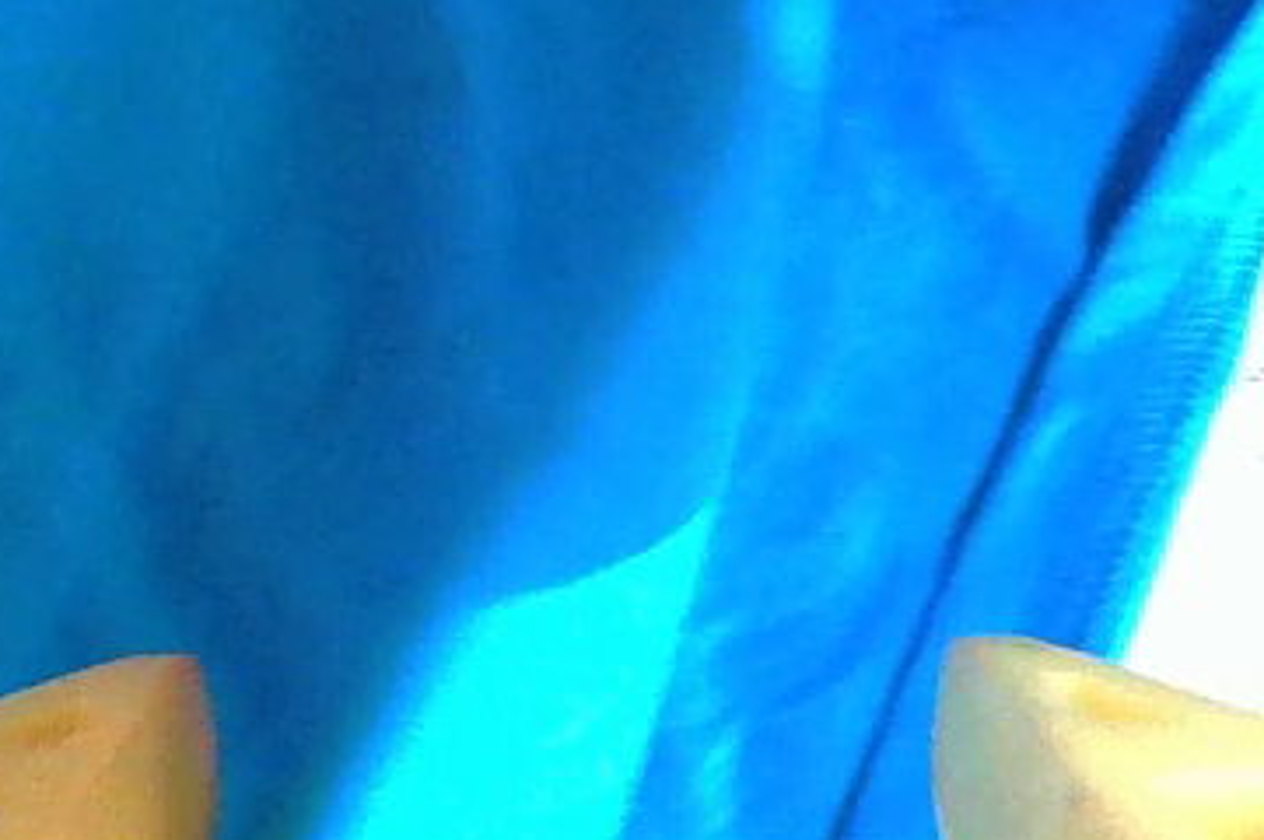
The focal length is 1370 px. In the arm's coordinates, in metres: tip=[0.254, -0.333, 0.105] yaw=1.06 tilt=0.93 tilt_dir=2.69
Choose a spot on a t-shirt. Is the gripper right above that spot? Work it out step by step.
T-shirt: pixel (117, 78)
Going straight down, the gripper lands at: (623, 805)
Offset right in the image ≈ -0.075 m
Offset up in the image ≈ 0.106 m
Image right, in the arm's axes = (cos(yaw), sin(yaw)) = (cos(1.06), sin(1.06)) = (0.489, 0.872)
Image up, in the arm's axes = (-sin(yaw), cos(yaw)) = (-0.872, 0.489)
Move = offset right · image right + offset up · image up = -0.075 · (0.489, 0.872) + 0.106 · (-0.872, 0.489) = (-0.129, -0.014) m
Goal = tip + move = (0.254, -0.333) + (-0.129, -0.014) = (0.125, -0.347) m
Length of the move = √((-0.129)² + (-0.014)²) = 0.130 m
Lined up (within 0.02 m)? 0.130 ≥ 0.02, so no
